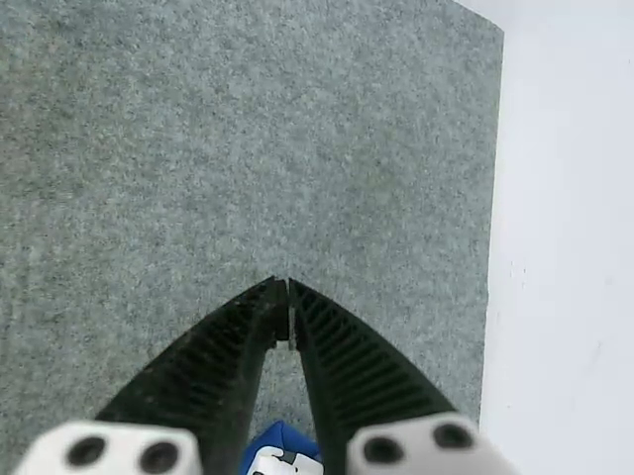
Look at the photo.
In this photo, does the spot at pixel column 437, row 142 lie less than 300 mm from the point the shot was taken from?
No.
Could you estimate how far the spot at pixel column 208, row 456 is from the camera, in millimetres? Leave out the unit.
77
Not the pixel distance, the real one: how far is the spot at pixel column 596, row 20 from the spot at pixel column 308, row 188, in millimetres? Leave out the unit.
295
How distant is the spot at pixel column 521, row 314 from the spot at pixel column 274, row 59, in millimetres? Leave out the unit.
317
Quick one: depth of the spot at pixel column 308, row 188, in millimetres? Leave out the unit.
358
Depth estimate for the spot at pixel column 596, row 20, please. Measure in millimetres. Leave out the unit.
392
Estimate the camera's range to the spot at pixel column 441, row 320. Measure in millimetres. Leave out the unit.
405
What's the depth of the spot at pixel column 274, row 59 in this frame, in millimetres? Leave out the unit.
353
